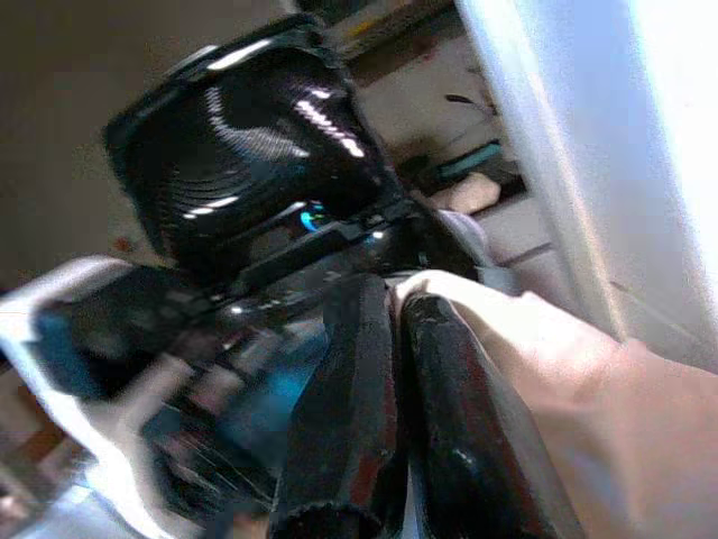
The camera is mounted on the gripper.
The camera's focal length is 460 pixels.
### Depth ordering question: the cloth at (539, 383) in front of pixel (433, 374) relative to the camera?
no

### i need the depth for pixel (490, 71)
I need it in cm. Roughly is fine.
Depth: 36 centimeters.

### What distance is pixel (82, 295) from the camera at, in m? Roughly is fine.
Approximately 0.15 meters.

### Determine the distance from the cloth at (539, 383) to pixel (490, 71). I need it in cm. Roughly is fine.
Somewhere around 32 centimeters.

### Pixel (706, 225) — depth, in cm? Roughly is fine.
Somewhere near 24 centimeters.

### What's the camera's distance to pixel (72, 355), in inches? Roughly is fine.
6 inches.

